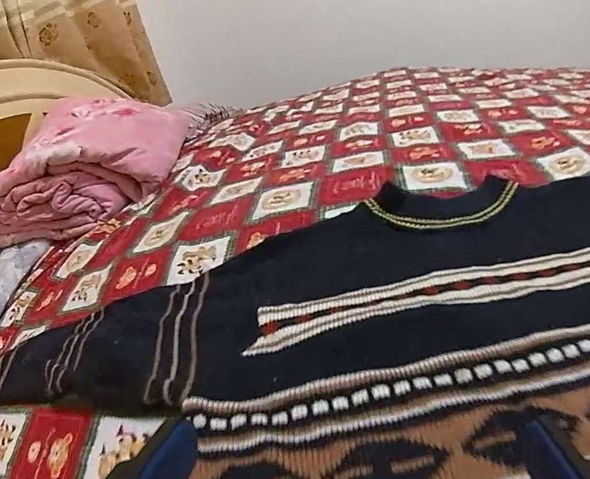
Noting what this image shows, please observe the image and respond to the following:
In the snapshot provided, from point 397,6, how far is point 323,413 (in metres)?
2.10

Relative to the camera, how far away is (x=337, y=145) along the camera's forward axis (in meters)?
0.68

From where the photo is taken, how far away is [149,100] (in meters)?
1.56

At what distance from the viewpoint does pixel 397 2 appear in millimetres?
1732

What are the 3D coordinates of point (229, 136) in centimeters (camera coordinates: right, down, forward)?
(-17.1, -26.5, 96.9)

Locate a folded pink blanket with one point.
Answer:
[82,170]

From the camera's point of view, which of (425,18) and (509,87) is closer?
(509,87)

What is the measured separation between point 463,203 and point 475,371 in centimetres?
20.3

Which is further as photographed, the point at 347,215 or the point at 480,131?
the point at 480,131

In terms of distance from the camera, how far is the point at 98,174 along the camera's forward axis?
28.14 inches

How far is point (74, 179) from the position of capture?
27.52 inches

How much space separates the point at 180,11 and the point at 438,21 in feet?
4.39

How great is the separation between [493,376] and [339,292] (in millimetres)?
139

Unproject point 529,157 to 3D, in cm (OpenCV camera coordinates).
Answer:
(32.1, -13.0, 46.8)

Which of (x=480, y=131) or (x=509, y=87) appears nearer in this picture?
(x=480, y=131)

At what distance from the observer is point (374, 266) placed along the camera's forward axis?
12.69 inches

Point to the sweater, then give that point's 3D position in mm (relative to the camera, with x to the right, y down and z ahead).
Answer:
(432, 319), at (94, 54, 249)

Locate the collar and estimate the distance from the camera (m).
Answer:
[442,208], 0.360 m

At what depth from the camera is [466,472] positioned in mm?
151

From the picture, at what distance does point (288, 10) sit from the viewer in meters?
1.79
